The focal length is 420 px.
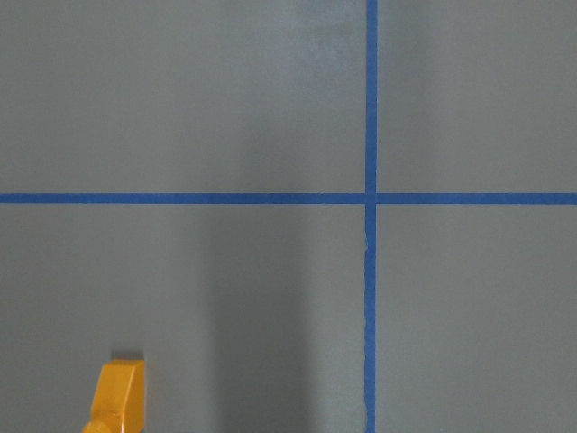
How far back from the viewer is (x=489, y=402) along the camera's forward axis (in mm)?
356

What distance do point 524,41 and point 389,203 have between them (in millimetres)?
183

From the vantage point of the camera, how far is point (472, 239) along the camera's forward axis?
1.189ft

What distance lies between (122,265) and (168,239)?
0.170ft

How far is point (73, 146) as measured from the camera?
408 millimetres

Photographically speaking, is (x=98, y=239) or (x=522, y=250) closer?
(x=522, y=250)

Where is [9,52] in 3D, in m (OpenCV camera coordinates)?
(-0.284, -0.165, 0.420)

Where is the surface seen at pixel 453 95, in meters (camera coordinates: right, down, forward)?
(0.145, -0.106, 0.369)

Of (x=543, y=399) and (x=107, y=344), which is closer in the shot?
(x=543, y=399)

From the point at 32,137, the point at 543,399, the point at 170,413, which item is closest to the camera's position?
the point at 543,399

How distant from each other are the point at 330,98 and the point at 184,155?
14.6 centimetres

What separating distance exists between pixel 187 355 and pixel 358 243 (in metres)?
0.189

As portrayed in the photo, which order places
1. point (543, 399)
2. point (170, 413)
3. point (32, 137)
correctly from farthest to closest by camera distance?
point (32, 137) > point (170, 413) > point (543, 399)

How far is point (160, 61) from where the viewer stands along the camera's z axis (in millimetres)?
401

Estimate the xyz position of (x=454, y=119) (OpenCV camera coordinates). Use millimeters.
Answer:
(146, -84, 368)

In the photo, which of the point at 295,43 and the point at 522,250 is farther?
the point at 295,43

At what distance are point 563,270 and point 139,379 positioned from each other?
384 millimetres

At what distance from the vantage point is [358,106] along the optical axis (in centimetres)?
37.8

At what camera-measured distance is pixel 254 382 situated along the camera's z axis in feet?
1.243

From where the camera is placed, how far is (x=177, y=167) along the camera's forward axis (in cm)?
39.5

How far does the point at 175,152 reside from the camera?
39.6 centimetres

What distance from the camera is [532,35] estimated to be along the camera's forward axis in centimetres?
36.3

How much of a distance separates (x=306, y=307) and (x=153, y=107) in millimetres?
237
